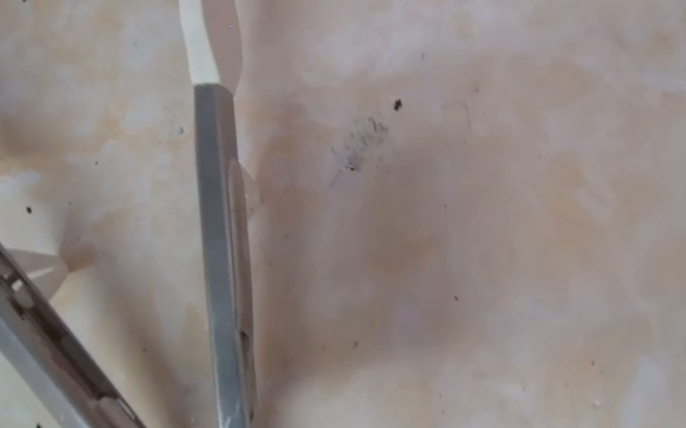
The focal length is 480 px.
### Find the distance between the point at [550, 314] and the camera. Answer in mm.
I'd say 160 millimeters.

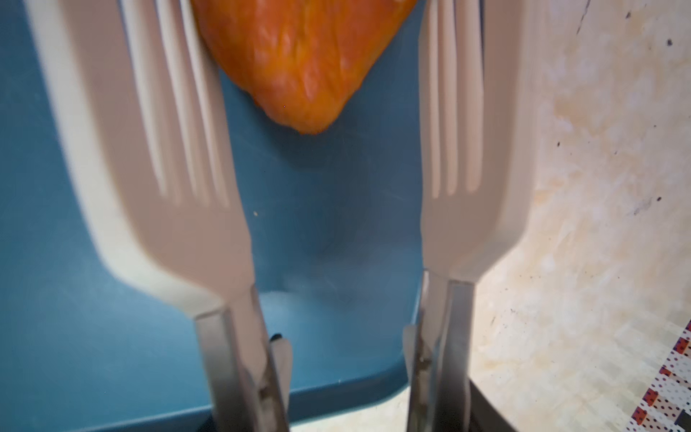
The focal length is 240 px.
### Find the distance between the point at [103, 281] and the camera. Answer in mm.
I'd say 94 millimeters.

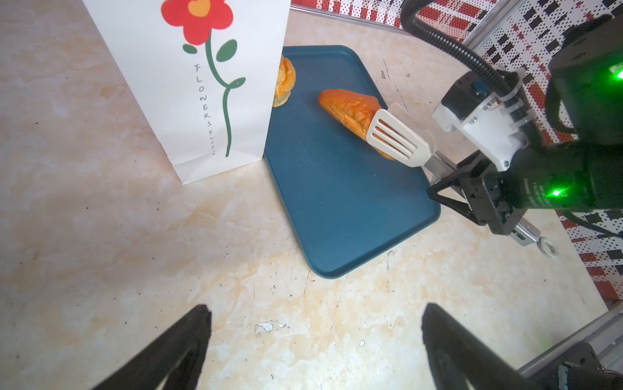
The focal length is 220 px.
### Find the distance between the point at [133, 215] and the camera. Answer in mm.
I'd say 254 millimeters.

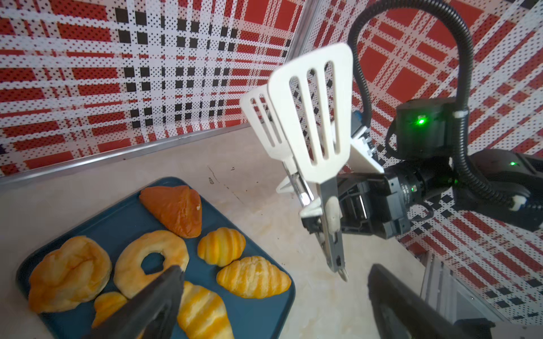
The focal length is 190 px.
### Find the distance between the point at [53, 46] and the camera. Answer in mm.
I'd say 314 millimeters.

